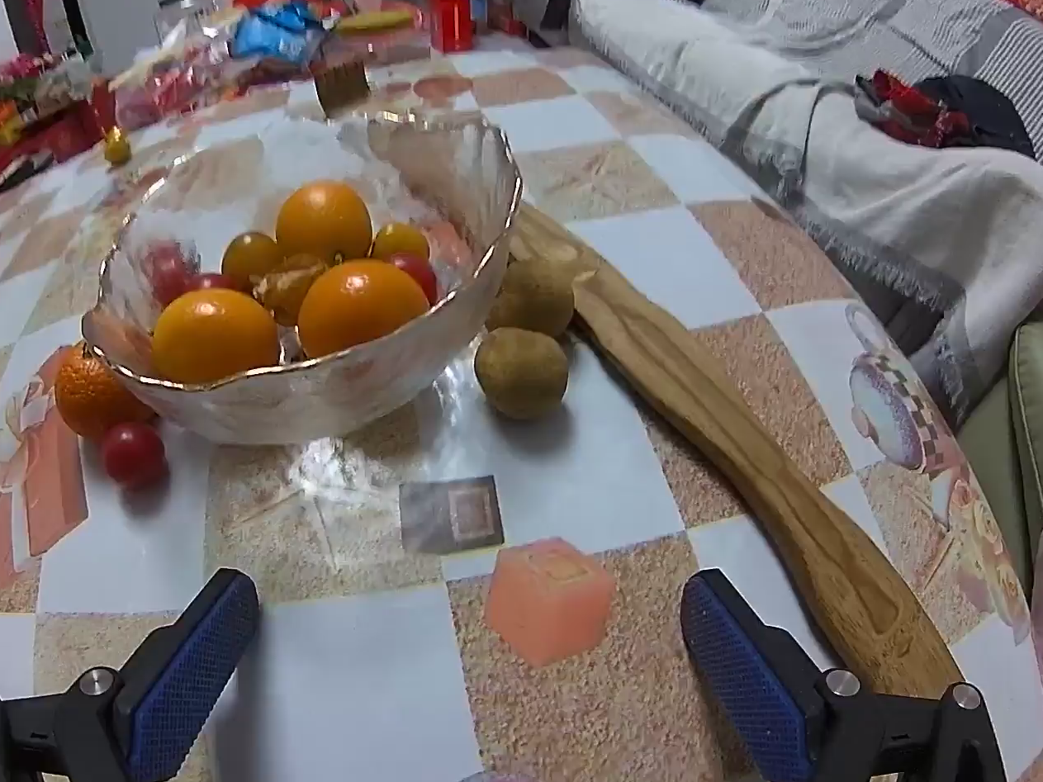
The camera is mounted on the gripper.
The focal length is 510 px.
(1) Scanning the image right to left, which of the red tomato at x=133, y=448 or the small brown round fruit at x=519, y=367 would the arm reach last?
Solution: the red tomato
(2) For someone facing the lens head-on, which arm, left or right, would have to reach across their body to touch the large orange at x=353, y=303?
Solution: left
(3) If we want the large orange at x=353, y=303 and the red tomato at x=133, y=448 less likely to touch, which way should the large orange at x=353, y=303 be nudged sideways in the picture, left or right?
Solution: right
(4) In OpenGL-style texture coordinates with v = 0 at the bottom of the image, which has the greater v, the large orange at x=353, y=303 or the red tomato at x=133, y=448?
Solution: the large orange
